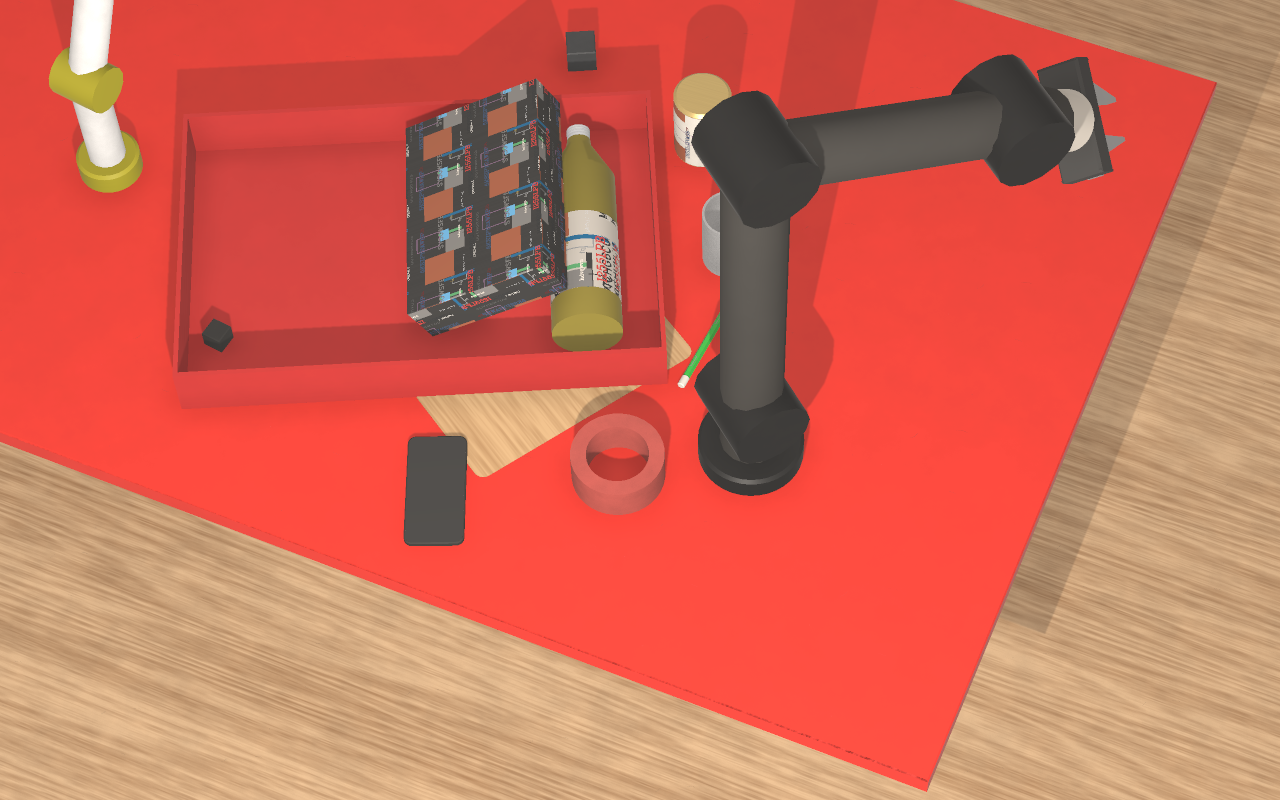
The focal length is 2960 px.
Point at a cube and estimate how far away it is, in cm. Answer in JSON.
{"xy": [217, 335], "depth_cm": 367.4}
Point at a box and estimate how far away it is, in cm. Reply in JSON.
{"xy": [485, 208], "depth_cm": 367.0}
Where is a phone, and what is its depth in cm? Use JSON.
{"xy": [435, 491], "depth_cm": 357.2}
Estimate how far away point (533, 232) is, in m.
3.611
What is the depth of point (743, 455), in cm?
348.2
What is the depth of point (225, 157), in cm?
385.3
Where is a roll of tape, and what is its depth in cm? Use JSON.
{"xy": [615, 437], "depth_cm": 359.0}
